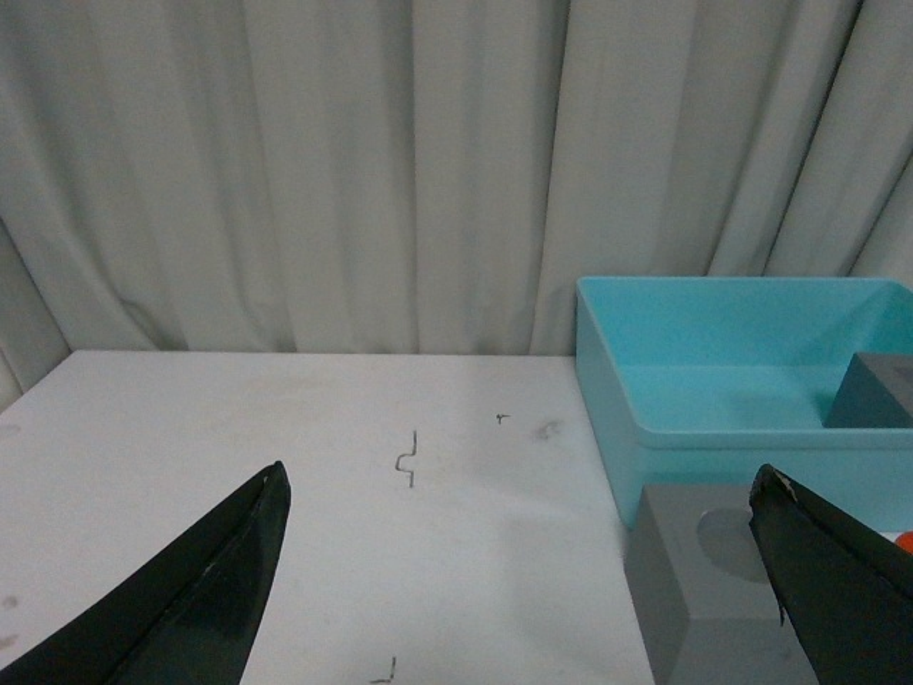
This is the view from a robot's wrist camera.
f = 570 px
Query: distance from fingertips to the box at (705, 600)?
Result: 23.3 cm
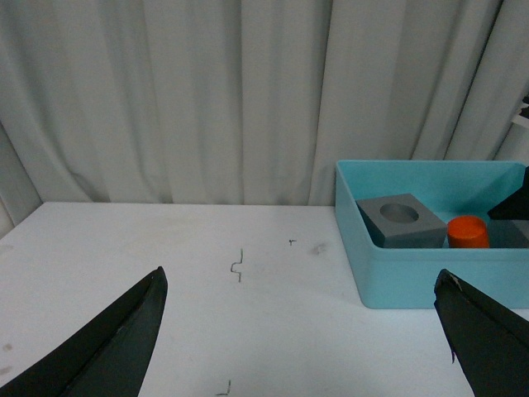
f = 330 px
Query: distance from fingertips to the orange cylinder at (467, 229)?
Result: 40.9 cm
